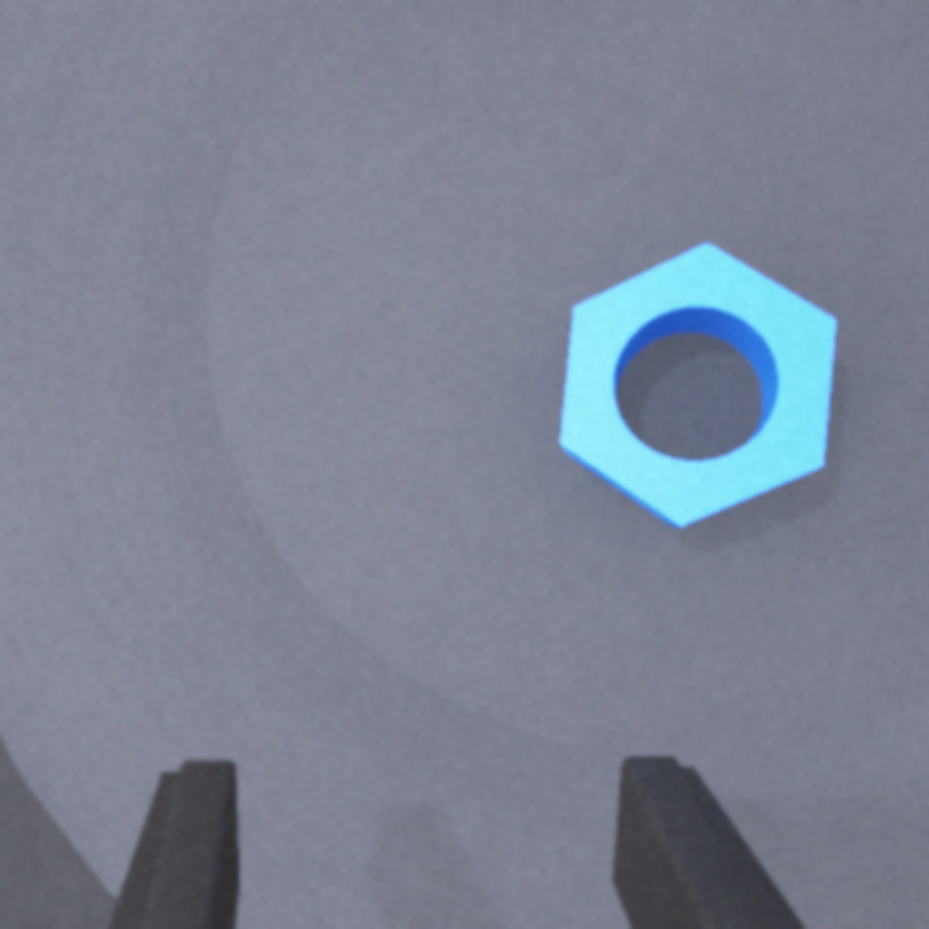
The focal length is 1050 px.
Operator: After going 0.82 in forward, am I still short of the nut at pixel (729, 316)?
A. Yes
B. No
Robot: A
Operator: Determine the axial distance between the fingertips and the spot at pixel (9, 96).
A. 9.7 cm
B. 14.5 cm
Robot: A
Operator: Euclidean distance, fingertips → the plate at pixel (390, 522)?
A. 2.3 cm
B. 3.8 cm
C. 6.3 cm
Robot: C
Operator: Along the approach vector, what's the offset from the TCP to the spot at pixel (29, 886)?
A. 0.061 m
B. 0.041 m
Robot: A
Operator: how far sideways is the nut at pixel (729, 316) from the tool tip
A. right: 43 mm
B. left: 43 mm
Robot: A
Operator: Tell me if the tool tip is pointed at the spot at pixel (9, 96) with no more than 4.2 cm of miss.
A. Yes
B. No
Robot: B
